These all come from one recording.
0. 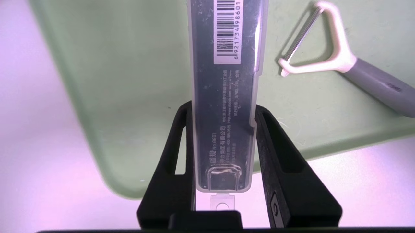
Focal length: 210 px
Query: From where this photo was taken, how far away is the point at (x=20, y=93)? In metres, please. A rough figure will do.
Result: 0.21m
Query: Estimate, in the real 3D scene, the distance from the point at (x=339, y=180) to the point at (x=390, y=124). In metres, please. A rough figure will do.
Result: 0.08m
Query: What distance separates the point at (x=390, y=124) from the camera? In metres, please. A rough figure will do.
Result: 0.21m
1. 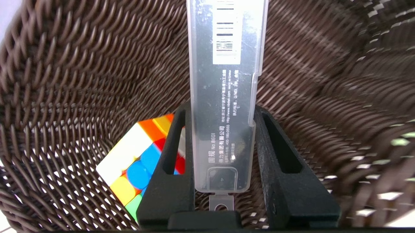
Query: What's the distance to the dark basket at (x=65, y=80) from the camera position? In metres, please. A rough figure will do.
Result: 0.16m
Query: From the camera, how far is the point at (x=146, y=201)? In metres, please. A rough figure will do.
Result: 0.08m
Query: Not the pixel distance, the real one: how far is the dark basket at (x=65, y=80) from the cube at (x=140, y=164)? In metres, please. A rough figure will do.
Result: 0.09m
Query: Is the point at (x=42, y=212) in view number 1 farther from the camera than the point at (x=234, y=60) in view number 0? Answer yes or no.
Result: yes
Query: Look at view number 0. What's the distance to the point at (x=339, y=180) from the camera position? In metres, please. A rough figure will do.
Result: 0.23m
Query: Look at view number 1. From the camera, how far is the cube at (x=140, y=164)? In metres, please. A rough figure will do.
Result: 0.14m
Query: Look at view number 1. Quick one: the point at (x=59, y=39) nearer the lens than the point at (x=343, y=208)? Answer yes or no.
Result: no
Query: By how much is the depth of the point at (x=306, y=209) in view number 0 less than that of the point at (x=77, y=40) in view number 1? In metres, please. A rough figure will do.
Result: 0.06m
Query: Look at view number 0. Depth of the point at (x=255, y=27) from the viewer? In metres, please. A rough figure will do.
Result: 0.12m
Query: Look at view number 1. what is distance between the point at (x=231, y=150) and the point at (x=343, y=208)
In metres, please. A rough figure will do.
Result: 0.07m
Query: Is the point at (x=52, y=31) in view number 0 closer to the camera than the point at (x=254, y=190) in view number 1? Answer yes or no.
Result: no
